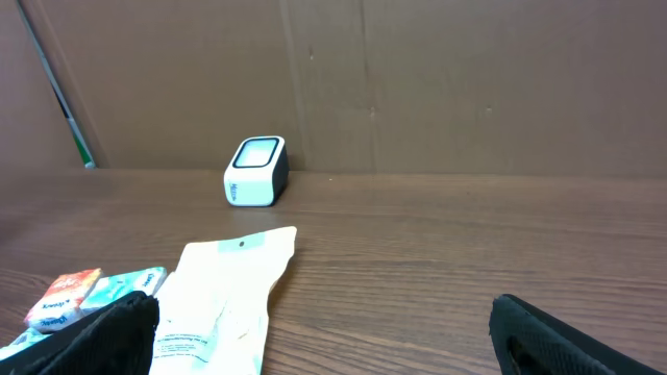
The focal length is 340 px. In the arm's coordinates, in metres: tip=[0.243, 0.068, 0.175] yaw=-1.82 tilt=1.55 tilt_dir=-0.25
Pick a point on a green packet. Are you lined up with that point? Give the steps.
Green packet: pixel (144, 280)
Spot straight below the gripper: below the picture
Offset right in the picture ~ -0.234 m
Offset up in the picture ~ 0.227 m
Picture right, in the arm's axes = (cos(yaw), sin(yaw)) = (cos(-1.82), sin(-1.82)) = (-0.247, -0.969)
Picture up, in the arm's axes = (-sin(yaw), cos(yaw)) = (0.969, -0.247)
Move = offset right * picture right + offset up * picture up = -0.234 * (-0.247, -0.969) + 0.227 * (0.969, -0.247) = (0.278, 0.171) m
New position = tip + move = (0.243, 0.068) + (0.278, 0.171) = (0.521, 0.239) m
Length of the move = sqrt(0.278**2 + 0.171**2) = 0.326 m
Lined up (within 0.02 m)? 0.326 >= 0.02, so no
